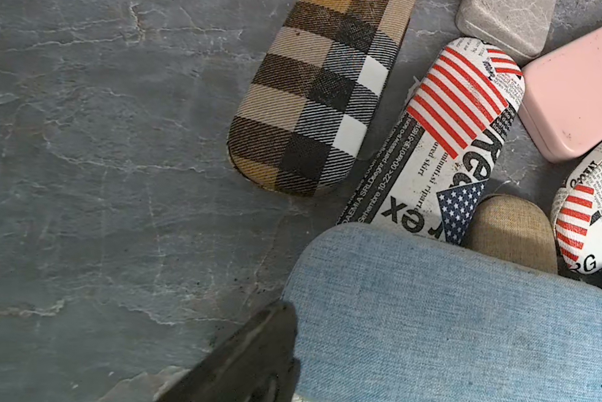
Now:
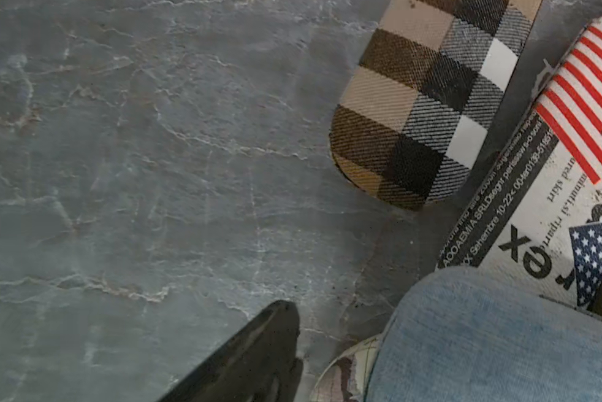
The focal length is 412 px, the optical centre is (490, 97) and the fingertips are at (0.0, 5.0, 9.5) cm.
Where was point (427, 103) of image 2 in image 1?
[314, 107]
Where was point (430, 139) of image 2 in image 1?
[319, 134]
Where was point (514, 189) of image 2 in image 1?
[392, 169]
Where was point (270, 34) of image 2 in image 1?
[162, 67]
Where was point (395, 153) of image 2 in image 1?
[289, 148]
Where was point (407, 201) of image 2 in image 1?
[301, 187]
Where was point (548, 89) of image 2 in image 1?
[416, 95]
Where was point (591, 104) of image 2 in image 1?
[448, 101]
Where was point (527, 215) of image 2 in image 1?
[403, 187]
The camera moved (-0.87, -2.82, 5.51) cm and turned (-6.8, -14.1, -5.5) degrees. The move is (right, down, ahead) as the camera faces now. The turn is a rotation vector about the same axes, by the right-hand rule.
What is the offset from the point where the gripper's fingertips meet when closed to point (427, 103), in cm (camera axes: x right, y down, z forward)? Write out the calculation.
Same point in image 1: (314, 107)
Lens distortion: small
Without the rotation = (314, 107) rotated by (6.8, 14.1, 5.5) degrees = (426, 48)
Shift in y = 48 − 103 = -55 px
Pixels from centre = 48 − 97 = -49 px
Depth = (focal length × move down − pixels from centre × move ahead) / shift = (412 × (-2.82) − (-49) × 5.51) / (-55) = (-1161.84 − (-269.99)) / (-55) = -891.85 / (-55) = 16.2 cm
Right of the camera = (x − centre x) × depth / focal length = (427 − 490) × 16.2 / 412 = -2.5 cm
Down from the camera = (y − centre y) × depth / focal length = (103 − 97) × 16.2 / 412 = 0.2 cm
Offset = (right, down, depth) − fingertips = (-2.5, 0.2, 16.2) − (0.0, 5.0, 9.5) = (-2.5, -4.8, 6.7) cm
Between the fingers? no
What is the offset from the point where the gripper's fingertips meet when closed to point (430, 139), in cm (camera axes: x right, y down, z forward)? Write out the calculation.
Same point in image 1: (319, 134)
Lens distortion: small
Without the rotation = (319, 134) rotated by (6.8, 14.1, 5.5) degrees = (429, 73)
Shift in y = 73 − 139 = -66 px
Pixels from centre = 73 − 97 = -24 px
Depth = (focal length × move down − pixels from centre × move ahead) / shift = (412 × (-2.82) − (-24) × 5.51) / (-66) = (-1161.84 − (-132.24)) / (-66) = -1029.6 / (-66) = 15.6 cm
Right of the camera = (x − centre x) × depth / focal length = (430 − 490) × 15.6 / 412 = -2.3 cm
Down from the camera = (y − centre y) × depth / focal length = (139 − 97) × 15.6 / 412 = 1.6 cm
Offset = (right, down, depth) − fingertips = (-2.3, 1.6, 15.6) − (0.0, 5.0, 9.5) = (-2.3, -3.4, 6.1) cm
Between the fingers? no
